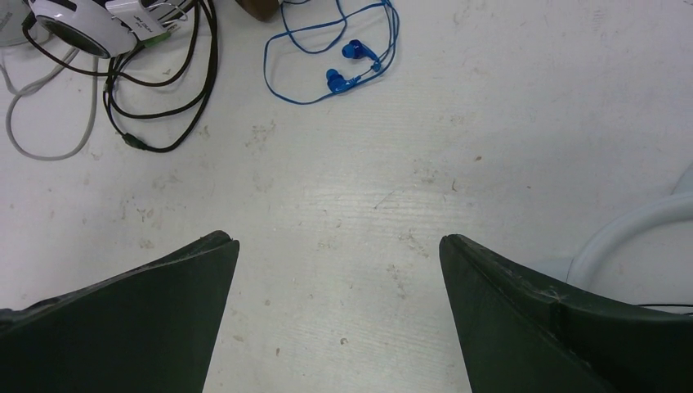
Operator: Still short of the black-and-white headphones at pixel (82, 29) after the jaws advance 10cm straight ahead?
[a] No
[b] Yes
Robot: b
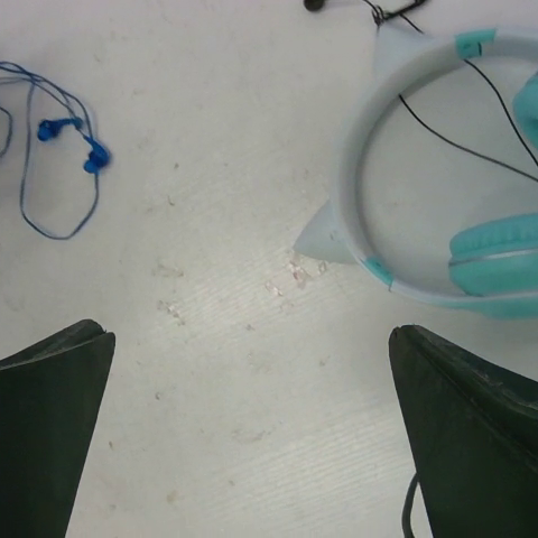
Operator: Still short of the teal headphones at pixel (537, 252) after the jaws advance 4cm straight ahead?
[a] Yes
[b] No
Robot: a
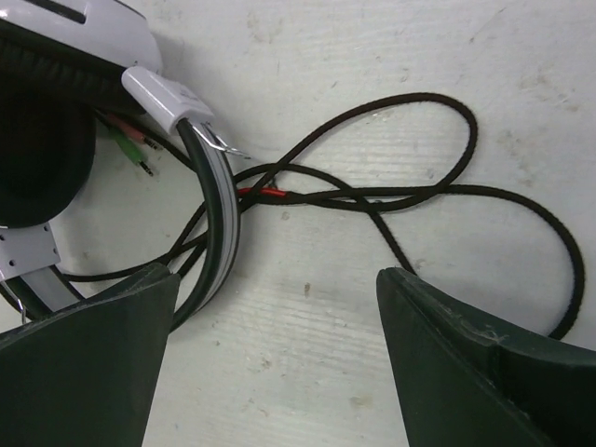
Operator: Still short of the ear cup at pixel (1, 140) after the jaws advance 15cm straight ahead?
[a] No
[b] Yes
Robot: a
